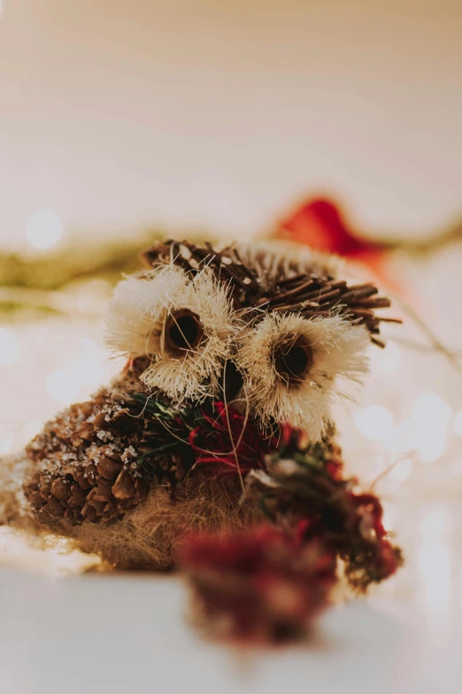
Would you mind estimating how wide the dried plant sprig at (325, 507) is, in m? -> 0.021 m
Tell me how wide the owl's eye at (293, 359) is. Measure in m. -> 0.013 m
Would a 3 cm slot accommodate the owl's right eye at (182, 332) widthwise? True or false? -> True
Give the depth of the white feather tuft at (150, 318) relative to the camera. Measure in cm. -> 27.2 cm
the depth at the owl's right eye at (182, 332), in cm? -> 27.4 cm
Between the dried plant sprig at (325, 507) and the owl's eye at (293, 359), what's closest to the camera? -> The dried plant sprig
